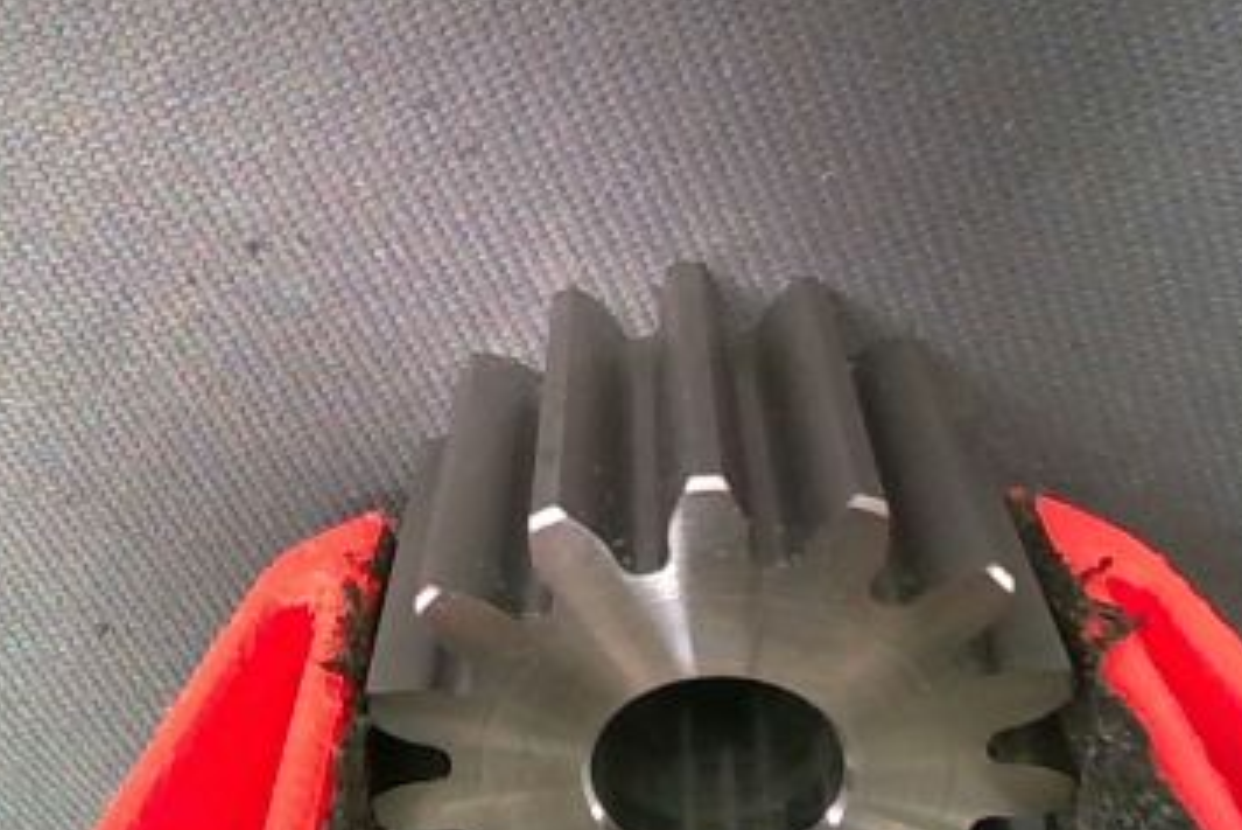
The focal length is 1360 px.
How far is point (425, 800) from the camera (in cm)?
7.7
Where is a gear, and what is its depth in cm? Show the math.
Pixel: (718, 632)
Edges: (378, 643), (1049, 625)
Size in the image = √((1049 - 378)² + (643 - 625)²) = 671 px
Real size ≈ 3.8 cm
Depth = focal length · real size / size in the image = 1360 · 3.8 / 671 = 7.7 cm
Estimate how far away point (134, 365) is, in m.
0.096
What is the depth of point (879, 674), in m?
0.073
